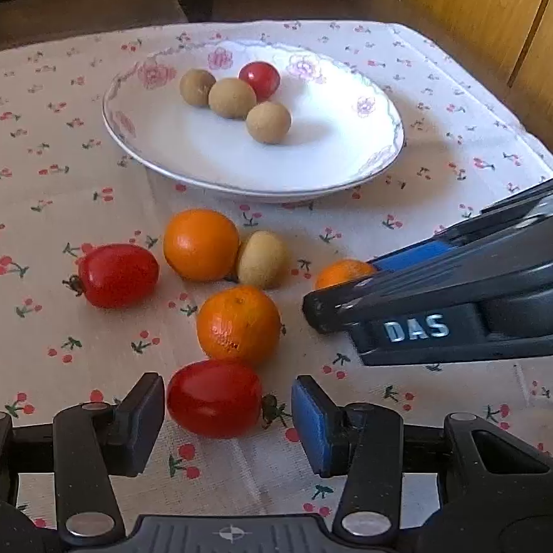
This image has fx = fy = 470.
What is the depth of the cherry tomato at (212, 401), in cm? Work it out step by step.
Actual size ≈ 2.8 cm
Opposite edges: (212, 437), (214, 360)
Size in the image = √((214 − 212)² + (437 − 360)²) = 77 px
Depth = focal length × actual size ÷ size in the image = 470 × 2.8 ÷ 77 = 17.1 cm
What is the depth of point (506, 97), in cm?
73.7
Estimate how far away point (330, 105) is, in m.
0.309
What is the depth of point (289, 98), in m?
0.317
